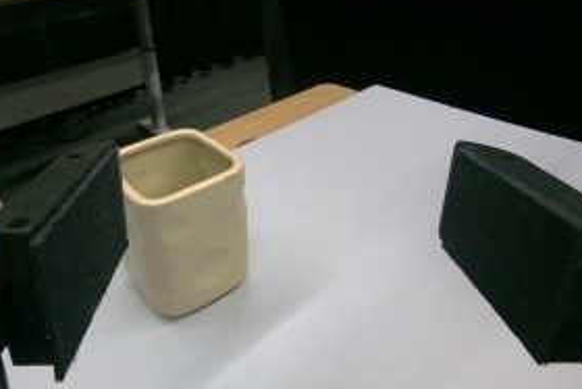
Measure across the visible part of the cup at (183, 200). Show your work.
Actual size ≈ 13.5 cm
Opposite edges: (182, 129), (186, 312)
Size in pixels = √((186 − 182)² + (312 − 129)²) = 183 px
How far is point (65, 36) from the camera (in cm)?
196.4
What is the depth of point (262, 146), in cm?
55.7
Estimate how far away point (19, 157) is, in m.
1.95
